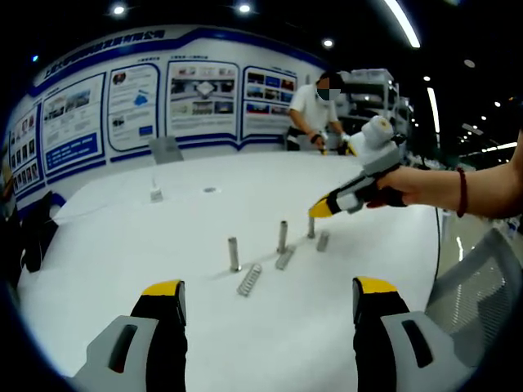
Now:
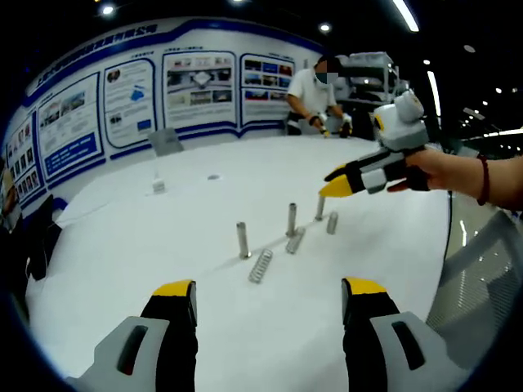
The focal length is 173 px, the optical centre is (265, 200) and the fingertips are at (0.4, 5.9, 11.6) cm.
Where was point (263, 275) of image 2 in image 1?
[252, 289]
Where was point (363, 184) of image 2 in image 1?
[338, 207]
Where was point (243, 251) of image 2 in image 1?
[234, 265]
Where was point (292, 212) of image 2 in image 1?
[283, 230]
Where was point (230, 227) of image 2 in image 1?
[221, 240]
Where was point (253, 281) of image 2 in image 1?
[242, 294]
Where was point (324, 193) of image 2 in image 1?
[311, 213]
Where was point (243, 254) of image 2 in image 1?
[233, 267]
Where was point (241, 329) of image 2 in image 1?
[228, 338]
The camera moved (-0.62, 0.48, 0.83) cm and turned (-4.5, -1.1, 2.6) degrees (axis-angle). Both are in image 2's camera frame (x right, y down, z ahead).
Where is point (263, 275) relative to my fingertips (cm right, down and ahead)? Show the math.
Same point in image 1: (252, 289)
Lens distortion: small
Without the rotation = (252, 289) rotated by (4.5, 1.1, -2.6) degrees = (259, 273)
Shift in x = 259 - 263 = -4 px, too small to triangulate
Depth by eye: about 21.2 cm
Right of the camera: about -0.3 cm
Down from the camera: about 9.9 cm
Offset = (right, down, depth) - fingertips = (-0.3, 9.9, 21.2) - (0.4, 5.9, 11.6) = (-0.7, 4.0, 9.6) cm
Between the fingers? no
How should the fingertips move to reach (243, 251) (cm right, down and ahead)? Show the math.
Same point in image 1: (234, 265)
Lens distortion: small
Without the rotation = (234, 265) rotated by (4.5, 1.1, -2.6) degrees = (241, 251)
Shift in x = 241 - 243 = -2 px, too small to triangulate
Depth by eye: about 23.3 cm
Right of the camera: about -3.1 cm
Down from the camera: about 7.2 cm
Offset = (right, down, depth) - fingertips = (-3.1, 7.2, 23.3) - (0.4, 5.9, 11.6) = (-3.5, 1.3, 11.7) cm
Between the fingers? no
